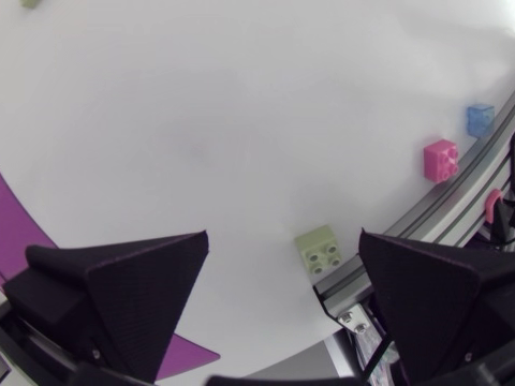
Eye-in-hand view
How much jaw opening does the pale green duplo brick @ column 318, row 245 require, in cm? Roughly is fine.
About 3 cm, judging by the image.
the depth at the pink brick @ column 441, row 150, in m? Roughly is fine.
It's roughly 0.18 m from the lens.
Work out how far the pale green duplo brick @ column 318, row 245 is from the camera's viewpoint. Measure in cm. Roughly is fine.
About 18 cm from the camera.
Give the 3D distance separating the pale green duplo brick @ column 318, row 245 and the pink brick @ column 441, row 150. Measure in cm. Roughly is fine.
Close to 14 cm.
